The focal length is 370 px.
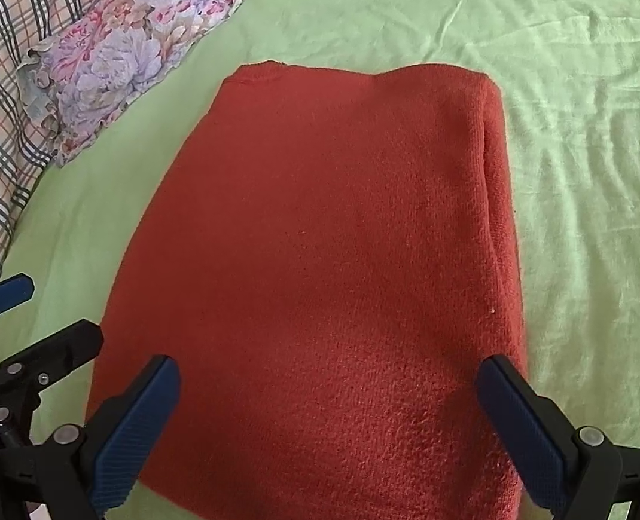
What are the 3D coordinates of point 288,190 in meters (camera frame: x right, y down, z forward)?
(-0.017, -0.038, 0.199)

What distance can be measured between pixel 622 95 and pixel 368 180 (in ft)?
0.772

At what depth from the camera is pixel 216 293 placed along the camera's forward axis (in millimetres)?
175

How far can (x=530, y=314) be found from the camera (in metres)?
0.156

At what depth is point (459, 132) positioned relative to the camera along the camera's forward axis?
170 mm

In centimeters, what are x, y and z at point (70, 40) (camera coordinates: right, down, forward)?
(-43.2, -37.2, 43.3)

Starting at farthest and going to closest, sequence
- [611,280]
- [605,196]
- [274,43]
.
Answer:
1. [274,43]
2. [605,196]
3. [611,280]

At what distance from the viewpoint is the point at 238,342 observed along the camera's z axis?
158mm

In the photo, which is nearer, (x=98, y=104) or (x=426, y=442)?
(x=426, y=442)

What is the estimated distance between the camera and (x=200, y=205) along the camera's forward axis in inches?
8.38

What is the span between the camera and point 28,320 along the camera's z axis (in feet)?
0.978

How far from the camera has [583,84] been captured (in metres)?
0.218

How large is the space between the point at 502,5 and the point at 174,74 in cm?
48.4

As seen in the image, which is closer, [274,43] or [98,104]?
[274,43]

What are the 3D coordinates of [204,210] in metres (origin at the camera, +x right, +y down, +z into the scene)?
(-0.069, -0.029, 0.210)

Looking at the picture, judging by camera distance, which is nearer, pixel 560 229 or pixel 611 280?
pixel 611 280

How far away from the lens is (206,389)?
15.2 cm

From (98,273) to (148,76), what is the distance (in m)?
0.431

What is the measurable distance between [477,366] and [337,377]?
54 millimetres

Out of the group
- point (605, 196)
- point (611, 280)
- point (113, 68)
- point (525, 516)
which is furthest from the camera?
point (113, 68)

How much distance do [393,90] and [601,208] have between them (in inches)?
6.04

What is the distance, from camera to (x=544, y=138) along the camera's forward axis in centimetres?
20.8

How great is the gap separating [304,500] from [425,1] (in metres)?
0.446
